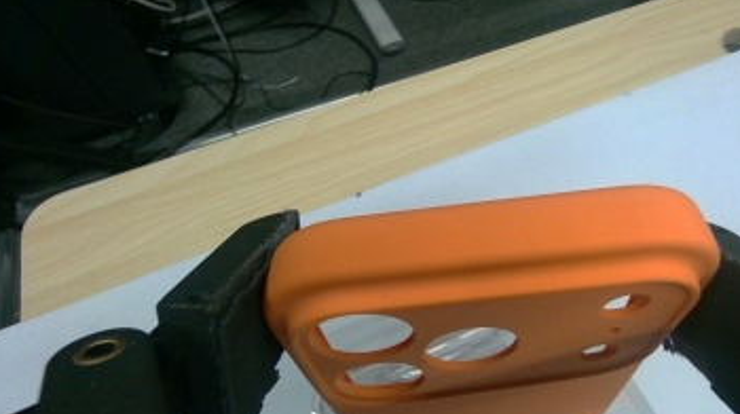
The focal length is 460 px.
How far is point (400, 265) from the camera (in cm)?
6.6
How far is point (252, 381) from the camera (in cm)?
7.2
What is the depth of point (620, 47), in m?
0.375
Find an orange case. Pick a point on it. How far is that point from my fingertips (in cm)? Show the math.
Where the fingertips would meet: at (479, 235), depth ≈ 11.2 cm
Orange case: at (516, 267), depth ≈ 6.7 cm
Forward = object depth - fingertip depth = 6.7 - 11.2 = -4.5 cm
Right of the fingertips ≈ 0.1 cm
Down from the fingertips ≈ 0.2 cm
Distance = sqrt(forward^2 + right^2 + down^2) = sqrt((-4.5)^2 + 0.1^2 + 0.2^2) = 4.5 cm
